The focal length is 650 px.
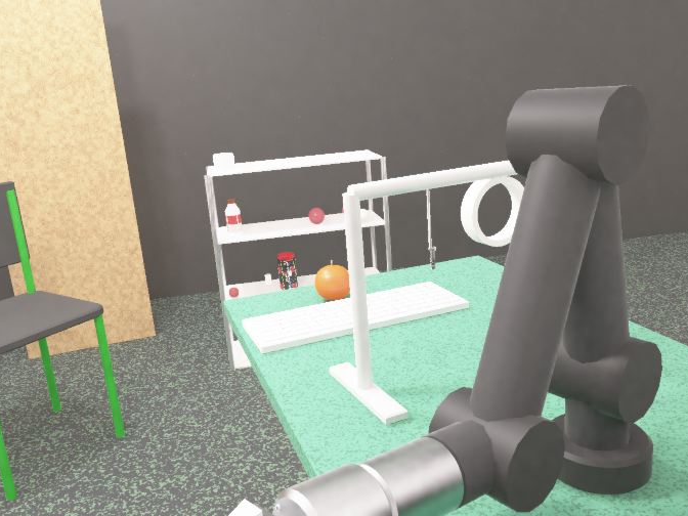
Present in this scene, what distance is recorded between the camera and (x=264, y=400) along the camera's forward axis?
2312 mm

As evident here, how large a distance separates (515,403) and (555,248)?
0.413ft

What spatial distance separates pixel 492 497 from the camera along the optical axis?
51.5cm

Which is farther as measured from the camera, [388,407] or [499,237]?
[499,237]

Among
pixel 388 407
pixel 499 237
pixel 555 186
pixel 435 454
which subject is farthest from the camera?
pixel 499 237

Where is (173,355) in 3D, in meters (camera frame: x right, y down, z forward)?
(-0.736, 0.422, 2.768)

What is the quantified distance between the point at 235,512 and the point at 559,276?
0.974 feet

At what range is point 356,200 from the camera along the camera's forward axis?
745 mm

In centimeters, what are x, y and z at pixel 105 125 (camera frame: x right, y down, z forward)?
(-101.5, -56.5, 272.6)

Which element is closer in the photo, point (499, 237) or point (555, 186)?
point (555, 186)

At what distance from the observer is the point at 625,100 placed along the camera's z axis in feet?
1.616

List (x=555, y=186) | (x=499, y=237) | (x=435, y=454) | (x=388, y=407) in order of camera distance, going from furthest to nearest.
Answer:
(x=499, y=237)
(x=388, y=407)
(x=555, y=186)
(x=435, y=454)

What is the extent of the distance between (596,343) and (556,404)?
0.704 ft

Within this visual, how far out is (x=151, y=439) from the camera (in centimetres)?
210.7

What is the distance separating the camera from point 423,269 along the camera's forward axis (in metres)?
1.320

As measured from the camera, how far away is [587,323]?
22.41 inches

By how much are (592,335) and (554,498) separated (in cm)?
15.8

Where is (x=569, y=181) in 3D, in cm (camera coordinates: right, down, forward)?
(17.4, -5.9, 50.4)

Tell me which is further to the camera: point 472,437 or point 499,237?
point 499,237

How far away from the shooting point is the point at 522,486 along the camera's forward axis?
19.80 inches

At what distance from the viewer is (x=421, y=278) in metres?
1.262

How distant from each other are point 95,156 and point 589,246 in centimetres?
257.6

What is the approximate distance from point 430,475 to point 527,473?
0.308ft
